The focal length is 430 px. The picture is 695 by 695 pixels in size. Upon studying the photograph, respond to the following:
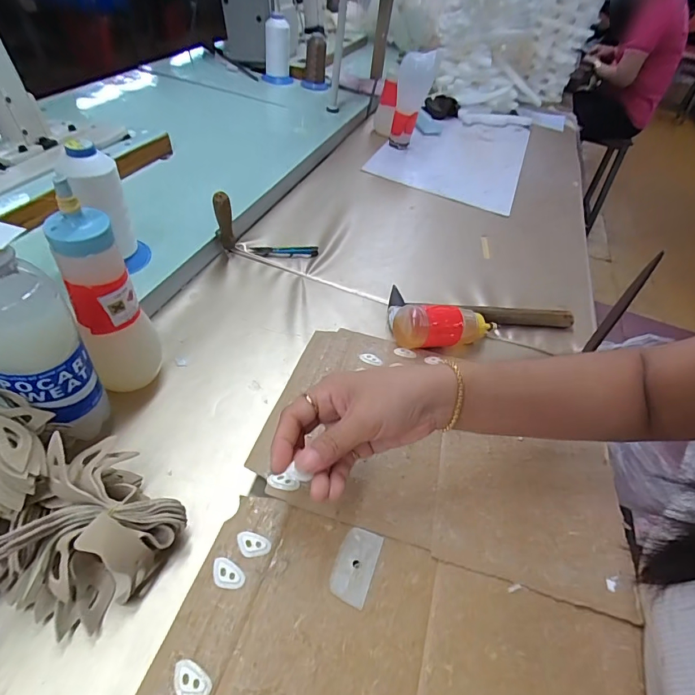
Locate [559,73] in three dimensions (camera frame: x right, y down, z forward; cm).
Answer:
(62.8, -81.1, 127.6)

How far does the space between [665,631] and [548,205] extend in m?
0.81

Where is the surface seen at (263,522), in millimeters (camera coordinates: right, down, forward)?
(-65, 134, 332)

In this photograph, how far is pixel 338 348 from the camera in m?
0.49

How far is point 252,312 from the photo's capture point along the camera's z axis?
1.754 ft

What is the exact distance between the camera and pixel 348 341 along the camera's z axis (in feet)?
1.65

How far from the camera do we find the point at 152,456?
38.9 cm

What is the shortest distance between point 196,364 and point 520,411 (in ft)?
1.07

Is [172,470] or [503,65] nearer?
[172,470]

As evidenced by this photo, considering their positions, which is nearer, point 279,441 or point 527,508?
point 279,441

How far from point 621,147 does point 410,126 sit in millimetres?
1550

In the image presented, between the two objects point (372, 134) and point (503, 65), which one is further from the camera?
point (503, 65)

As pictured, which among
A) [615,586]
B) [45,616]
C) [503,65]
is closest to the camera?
[45,616]

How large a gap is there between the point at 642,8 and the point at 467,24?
5.306ft

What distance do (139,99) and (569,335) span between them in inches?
39.45

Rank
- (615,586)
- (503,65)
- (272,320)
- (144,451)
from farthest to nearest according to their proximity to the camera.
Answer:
(503,65)
(272,320)
(144,451)
(615,586)

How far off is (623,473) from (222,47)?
124.4 cm

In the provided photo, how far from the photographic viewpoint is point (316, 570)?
0.31m

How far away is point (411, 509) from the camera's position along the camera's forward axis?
0.35m

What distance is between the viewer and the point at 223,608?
0.29 metres

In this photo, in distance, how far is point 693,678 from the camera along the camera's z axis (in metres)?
0.20

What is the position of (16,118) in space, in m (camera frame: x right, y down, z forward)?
(-0.463, -0.320, 0.603)

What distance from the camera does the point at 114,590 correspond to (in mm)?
312
